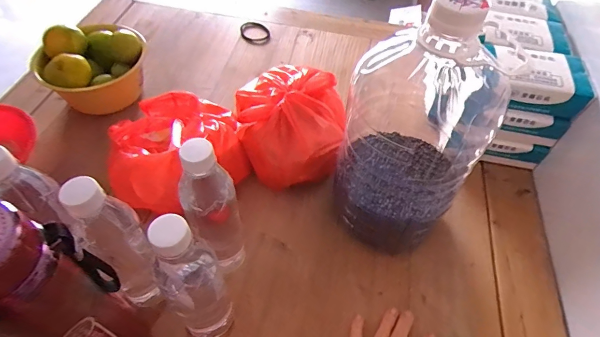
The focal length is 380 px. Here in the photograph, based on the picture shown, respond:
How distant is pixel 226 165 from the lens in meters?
0.610

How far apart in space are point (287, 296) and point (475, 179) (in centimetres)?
36.4

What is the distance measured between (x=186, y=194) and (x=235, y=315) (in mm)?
190

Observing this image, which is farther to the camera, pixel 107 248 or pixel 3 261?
pixel 107 248

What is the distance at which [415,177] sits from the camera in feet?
1.732

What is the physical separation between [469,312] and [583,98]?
1.101ft

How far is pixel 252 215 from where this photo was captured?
1.974 ft

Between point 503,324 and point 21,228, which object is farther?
point 503,324

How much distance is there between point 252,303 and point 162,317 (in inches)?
4.53

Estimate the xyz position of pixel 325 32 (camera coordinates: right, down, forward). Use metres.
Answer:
(0.060, -0.318, 0.892)

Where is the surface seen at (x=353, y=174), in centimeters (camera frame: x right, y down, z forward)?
(7.3, 0.8, 52.3)

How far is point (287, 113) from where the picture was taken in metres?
0.577

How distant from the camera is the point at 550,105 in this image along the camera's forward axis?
55.4cm

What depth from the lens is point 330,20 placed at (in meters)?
0.923

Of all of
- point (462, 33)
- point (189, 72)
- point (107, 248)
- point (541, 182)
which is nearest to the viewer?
point (462, 33)

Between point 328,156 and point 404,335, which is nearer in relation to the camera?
point 404,335

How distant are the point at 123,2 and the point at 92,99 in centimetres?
43.6

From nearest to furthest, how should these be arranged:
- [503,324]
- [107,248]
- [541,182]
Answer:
[107,248] < [503,324] < [541,182]

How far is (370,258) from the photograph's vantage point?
550 millimetres

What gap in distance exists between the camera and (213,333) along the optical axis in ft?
1.537

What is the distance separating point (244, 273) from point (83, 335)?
0.231m

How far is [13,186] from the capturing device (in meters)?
0.371

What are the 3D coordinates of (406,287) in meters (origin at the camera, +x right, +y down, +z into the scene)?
(0.146, 0.164, 0.524)
